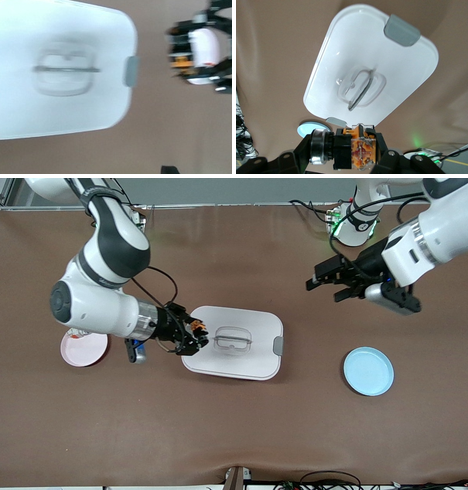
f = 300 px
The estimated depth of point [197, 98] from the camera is 106.0 cm.
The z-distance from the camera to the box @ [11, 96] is 46.9 cm.
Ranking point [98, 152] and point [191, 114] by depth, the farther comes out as point [191, 114].
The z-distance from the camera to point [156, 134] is 95.2 cm.
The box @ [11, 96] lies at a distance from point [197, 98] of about 74.1 cm.
